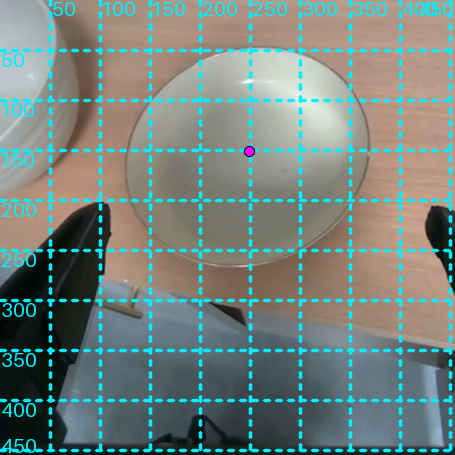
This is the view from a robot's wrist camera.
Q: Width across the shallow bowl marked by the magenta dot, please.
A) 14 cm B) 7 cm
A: A
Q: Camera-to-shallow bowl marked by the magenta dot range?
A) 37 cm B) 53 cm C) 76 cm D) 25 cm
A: D
